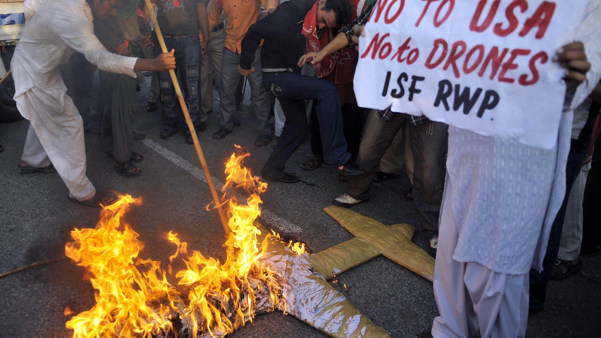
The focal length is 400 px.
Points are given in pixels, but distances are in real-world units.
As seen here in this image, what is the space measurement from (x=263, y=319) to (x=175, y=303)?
59cm

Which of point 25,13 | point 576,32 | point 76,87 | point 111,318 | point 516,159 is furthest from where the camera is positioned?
point 76,87

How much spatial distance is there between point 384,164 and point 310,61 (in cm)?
165

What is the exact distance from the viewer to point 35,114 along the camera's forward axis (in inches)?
142

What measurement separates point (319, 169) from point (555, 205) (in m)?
3.25

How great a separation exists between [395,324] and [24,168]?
4272mm

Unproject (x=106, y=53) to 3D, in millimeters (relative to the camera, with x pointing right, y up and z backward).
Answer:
(-1592, 947, -3297)

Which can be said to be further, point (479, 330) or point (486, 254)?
point (479, 330)

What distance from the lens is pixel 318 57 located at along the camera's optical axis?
3.82m

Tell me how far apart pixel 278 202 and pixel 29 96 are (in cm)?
247

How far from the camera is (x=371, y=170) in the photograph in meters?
4.00

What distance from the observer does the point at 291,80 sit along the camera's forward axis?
4.10 m

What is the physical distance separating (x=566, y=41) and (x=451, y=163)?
83cm

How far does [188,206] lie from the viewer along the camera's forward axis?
4.07 m

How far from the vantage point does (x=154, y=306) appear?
8.09 feet

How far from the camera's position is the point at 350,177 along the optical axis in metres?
4.20

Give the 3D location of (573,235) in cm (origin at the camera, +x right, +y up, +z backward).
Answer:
(224, -54, -329)

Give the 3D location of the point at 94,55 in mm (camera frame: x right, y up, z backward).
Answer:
(-1694, 935, -3295)

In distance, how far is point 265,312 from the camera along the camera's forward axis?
2740mm

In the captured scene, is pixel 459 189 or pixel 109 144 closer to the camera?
pixel 459 189

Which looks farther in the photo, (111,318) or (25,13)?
(25,13)

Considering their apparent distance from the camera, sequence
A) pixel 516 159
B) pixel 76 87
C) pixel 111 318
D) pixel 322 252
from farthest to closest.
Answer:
pixel 76 87 > pixel 322 252 > pixel 111 318 > pixel 516 159

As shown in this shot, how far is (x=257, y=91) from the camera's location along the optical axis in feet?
18.8
